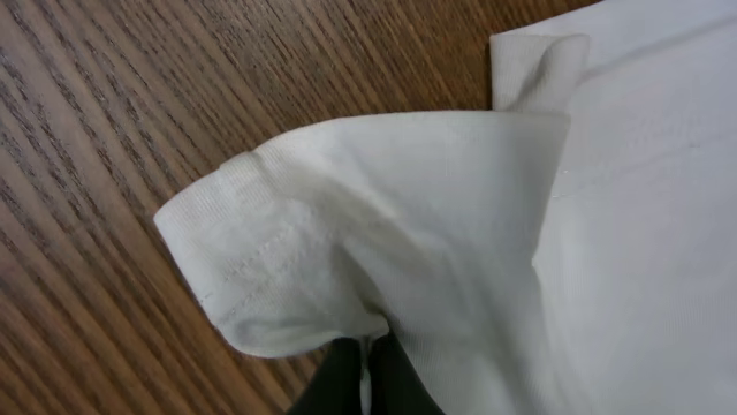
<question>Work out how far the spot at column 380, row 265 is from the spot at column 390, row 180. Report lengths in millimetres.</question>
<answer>About 21 mm.</answer>
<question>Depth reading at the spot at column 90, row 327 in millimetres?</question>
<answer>About 93 mm.</answer>
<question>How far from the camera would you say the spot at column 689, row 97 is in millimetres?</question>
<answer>I'd say 87 mm.</answer>
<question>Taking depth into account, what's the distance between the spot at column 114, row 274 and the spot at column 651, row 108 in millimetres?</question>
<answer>~135 mm</answer>
